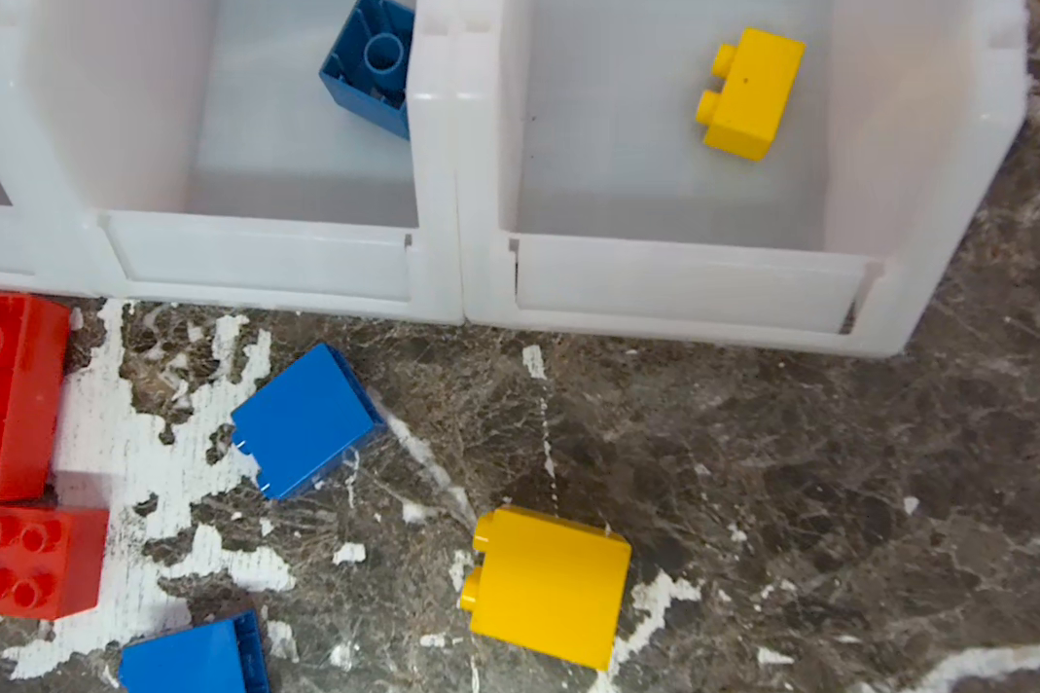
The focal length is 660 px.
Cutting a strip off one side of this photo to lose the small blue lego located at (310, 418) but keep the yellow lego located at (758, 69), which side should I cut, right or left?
left
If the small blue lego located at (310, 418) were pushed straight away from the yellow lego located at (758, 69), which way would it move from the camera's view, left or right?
left
